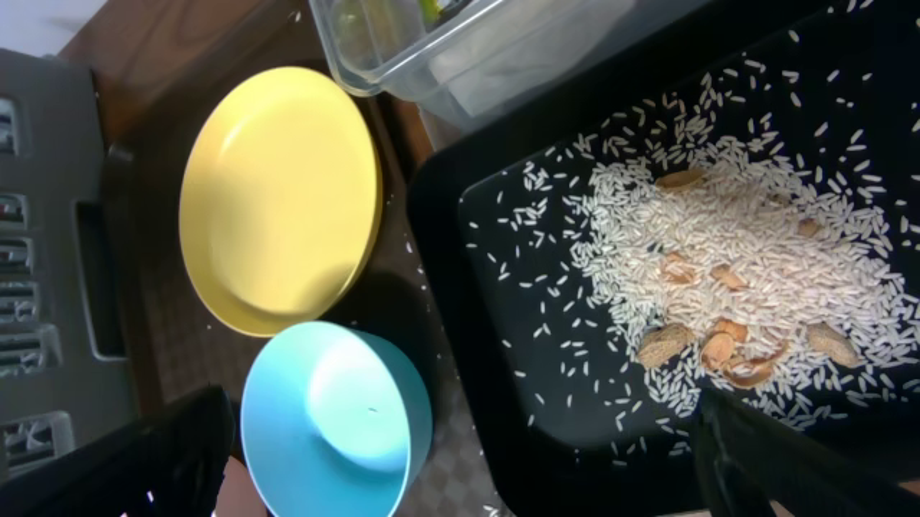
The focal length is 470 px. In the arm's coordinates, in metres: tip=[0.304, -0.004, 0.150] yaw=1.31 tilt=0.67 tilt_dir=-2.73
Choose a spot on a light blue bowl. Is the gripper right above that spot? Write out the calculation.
Light blue bowl: pixel (337, 407)
Where the gripper would land: (595, 348)
Offset right in the image ≈ -0.161 m
Offset up in the image ≈ -0.046 m
Image right, in the arm's axes = (cos(yaw), sin(yaw)) = (cos(1.31), sin(1.31)) = (0.258, 0.966)
Image up, in the arm's axes = (-sin(yaw), cos(yaw)) = (-0.966, 0.258)
Move = offset right · image right + offset up · image up = -0.161 · (0.258, 0.966) + (-0.046) · (-0.966, 0.258) = (0.003, -0.167) m
New position = tip + move = (0.304, -0.004) + (0.003, -0.167) = (0.307, -0.171) m
Distance to move = √(0.003² + (-0.167)²) = 0.167 m
Lined up (within 0.02 m)? 0.167 ≥ 0.02, so no
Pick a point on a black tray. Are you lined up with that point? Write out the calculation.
Black tray: pixel (557, 478)
Where the gripper would land: (595, 348)
Offset right in the image ≈ -0.020 m
Offset up in the image ≈ -0.068 m
Image right, in the arm's axes = (cos(yaw), sin(yaw)) = (cos(1.31), sin(1.31)) = (0.258, 0.966)
Image up, in the arm's axes = (-sin(yaw), cos(yaw)) = (-0.966, 0.258)
Move = offset right · image right + offset up · image up = -0.020 · (0.258, 0.966) + (-0.068) · (-0.966, 0.258) = (0.061, -0.037) m
New position = tip + move = (0.304, -0.004) + (0.061, -0.037) = (0.365, -0.041) m
Distance to move = √(0.061² + (-0.037)²) = 0.071 m
Lined up (within 0.02 m)? 0.071 ≥ 0.02, so no
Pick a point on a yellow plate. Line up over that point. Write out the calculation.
Yellow plate: pixel (279, 203)
Where the gripper would land: (595, 348)
Offset right in the image ≈ -0.215 m
Offset up in the image ≈ 0.089 m
Image right, in the arm's axes = (cos(yaw), sin(yaw)) = (cos(1.31), sin(1.31)) = (0.258, 0.966)
Image up, in the arm's axes = (-sin(yaw), cos(yaw)) = (-0.966, 0.258)
Move = offset right · image right + offset up · image up = -0.215 · (0.258, 0.966) + 0.089 · (-0.966, 0.258) = (-0.141, -0.185) m
New position = tip + move = (0.304, -0.004) + (-0.141, -0.185) = (0.163, -0.189) m
Distance to move = √((-0.141)² + (-0.185)²) = 0.233 m
Lined up already (within 0.02 m)? 0.233 ≥ 0.02, so no
